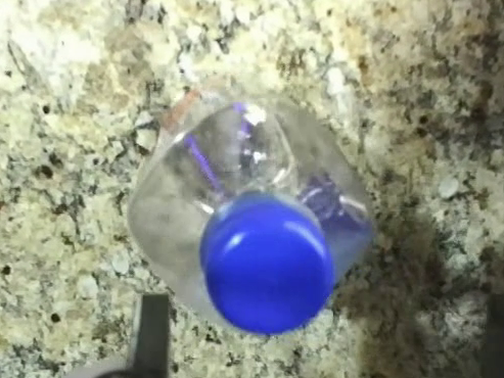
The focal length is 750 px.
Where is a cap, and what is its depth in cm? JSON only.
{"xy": [267, 266], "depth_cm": 17.0}
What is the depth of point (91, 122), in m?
0.34
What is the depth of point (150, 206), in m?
0.22
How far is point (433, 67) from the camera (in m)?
0.33
